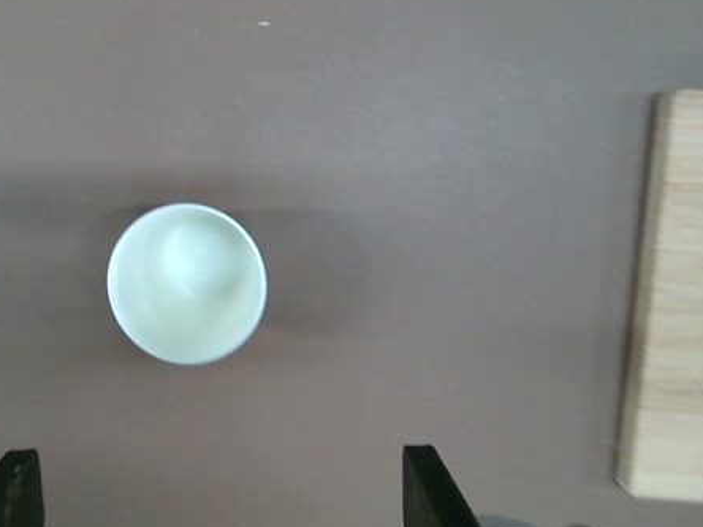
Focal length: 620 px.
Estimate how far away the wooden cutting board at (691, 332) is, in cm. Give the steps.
Actual size ≈ 23.4 cm
Endpoints: (691, 90), (691, 499)
Apparent size = 499 − 90 = 409 px
Depth = focal length × actual size / apparent size = 620 × 23.4 / 409 = 35.5 cm
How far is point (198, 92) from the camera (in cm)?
35.8
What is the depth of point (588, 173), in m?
0.350
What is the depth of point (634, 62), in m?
0.343
